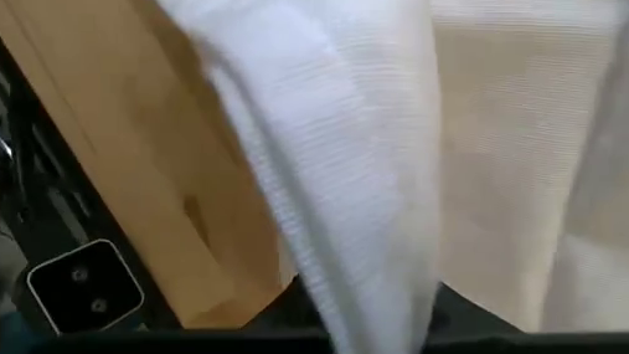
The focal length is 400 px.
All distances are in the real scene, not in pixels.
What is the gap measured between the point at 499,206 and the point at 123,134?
174 mm

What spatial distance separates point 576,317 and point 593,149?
51 millimetres

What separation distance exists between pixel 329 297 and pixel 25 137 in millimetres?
235

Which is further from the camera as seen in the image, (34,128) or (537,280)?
(34,128)

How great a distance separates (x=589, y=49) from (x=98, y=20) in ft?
0.647

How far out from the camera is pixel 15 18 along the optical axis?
218 millimetres

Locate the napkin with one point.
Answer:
[356, 316]

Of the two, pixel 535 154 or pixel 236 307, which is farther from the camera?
pixel 236 307

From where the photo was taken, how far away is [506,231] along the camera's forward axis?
124 millimetres

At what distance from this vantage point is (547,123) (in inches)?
4.45

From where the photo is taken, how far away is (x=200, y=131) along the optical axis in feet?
0.579

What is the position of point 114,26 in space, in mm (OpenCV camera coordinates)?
(-92, -69, 185)

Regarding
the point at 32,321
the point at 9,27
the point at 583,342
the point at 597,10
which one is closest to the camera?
the point at 583,342

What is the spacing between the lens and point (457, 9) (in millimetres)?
116

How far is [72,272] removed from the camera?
0.195 meters

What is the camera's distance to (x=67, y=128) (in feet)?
0.729

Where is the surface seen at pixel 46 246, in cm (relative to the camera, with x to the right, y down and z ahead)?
(-13.3, 3.4, 19.9)

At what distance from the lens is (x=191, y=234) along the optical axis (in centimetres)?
19.8
